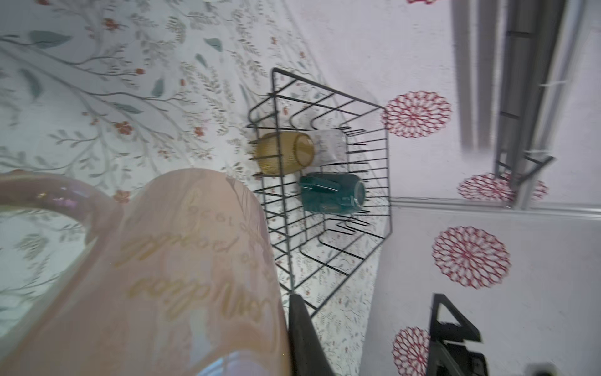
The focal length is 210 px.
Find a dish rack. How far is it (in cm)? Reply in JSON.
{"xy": [322, 246], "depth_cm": 51.4}
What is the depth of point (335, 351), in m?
0.558
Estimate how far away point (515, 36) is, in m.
0.332
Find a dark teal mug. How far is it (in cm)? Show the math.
Position in the image: (332, 193)
Edges: (301, 192), (365, 194)
Size in pixels = sqrt((365 - 301)**2 + (194 - 192)**2) = 64 px
Real size ~ 12.1 cm
Depth = focal length * real size / size in pixels = 210 * 12.1 / 64 = 39.7 cm
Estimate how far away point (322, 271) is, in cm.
51.7
